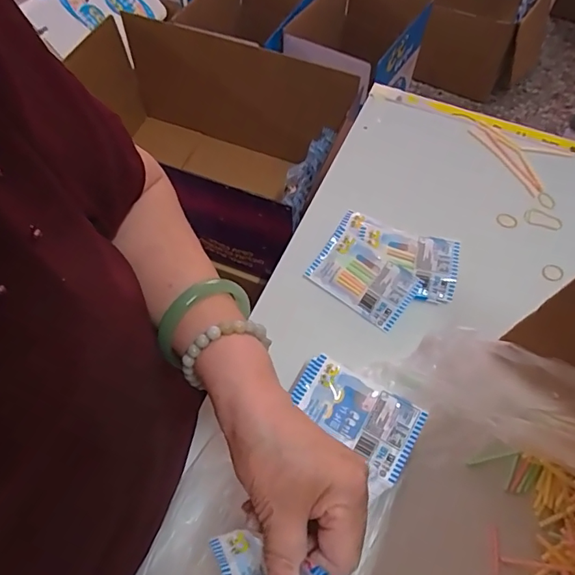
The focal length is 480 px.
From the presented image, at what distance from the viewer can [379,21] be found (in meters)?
1.23

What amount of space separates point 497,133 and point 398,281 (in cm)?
28.8

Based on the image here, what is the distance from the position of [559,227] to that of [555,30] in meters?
1.87

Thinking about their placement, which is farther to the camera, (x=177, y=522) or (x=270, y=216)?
(x=270, y=216)

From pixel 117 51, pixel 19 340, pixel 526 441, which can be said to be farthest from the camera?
pixel 117 51

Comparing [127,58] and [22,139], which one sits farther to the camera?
[127,58]

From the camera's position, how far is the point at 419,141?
0.63 metres

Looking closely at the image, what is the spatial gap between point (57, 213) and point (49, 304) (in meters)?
0.05

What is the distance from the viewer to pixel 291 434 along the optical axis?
0.28 m

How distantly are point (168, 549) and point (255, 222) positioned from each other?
406 millimetres

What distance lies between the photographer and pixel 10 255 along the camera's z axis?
225 millimetres

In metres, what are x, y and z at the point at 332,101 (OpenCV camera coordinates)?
(0.072, -0.295, 0.763)

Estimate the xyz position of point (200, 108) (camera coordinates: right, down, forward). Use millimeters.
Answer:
(-161, -332, 889)

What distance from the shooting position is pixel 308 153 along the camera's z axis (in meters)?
0.80

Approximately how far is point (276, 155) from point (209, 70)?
0.18 meters

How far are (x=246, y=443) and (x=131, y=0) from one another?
1.11 meters

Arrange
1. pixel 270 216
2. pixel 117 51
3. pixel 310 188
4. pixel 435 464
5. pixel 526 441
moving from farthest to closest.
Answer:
1. pixel 117 51
2. pixel 310 188
3. pixel 270 216
4. pixel 435 464
5. pixel 526 441

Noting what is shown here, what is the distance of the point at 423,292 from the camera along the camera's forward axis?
1.601ft

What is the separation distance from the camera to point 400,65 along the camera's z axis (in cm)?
115.1

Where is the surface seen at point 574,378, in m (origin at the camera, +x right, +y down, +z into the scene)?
(0.209, 0.066, 0.350)

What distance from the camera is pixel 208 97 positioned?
2.844 ft

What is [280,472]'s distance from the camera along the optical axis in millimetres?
274

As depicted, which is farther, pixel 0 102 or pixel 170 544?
pixel 170 544
